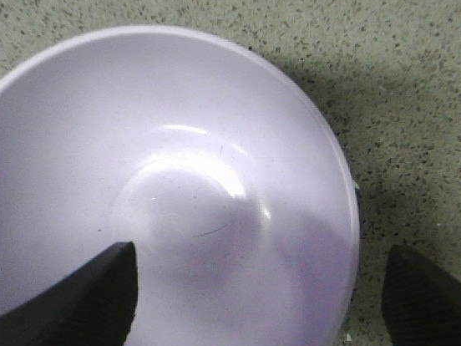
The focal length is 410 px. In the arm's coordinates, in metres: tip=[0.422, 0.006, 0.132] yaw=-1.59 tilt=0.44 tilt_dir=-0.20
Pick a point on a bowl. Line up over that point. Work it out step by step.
Bowl: pixel (159, 138)
Spot straight below the gripper: (248, 248)
Gap right in the picture ≈ -0.040 m
Gap up in the picture ≈ 0.046 m
Picture right, in the arm's axes = (cos(yaw), sin(yaw)) = (cos(-1.59), sin(-1.59)) = (-0.019, -1.000)
Picture up, in the arm's axes = (-sin(yaw), cos(yaw)) = (1.000, -0.019)
Move = gap right × picture right + gap up × picture up = -0.040 × (-0.019, -1.000) + 0.046 × (1.000, -0.019) = (0.047, 0.039) m
Target = tip + move = (0.422, 0.006) + (0.047, 0.039) = (0.469, 0.045) m
Length of the move = √(0.047² + 0.039²) = 0.061 m
Lined up to begin with (within 0.02 m)? 0.061 ≥ 0.02, so no
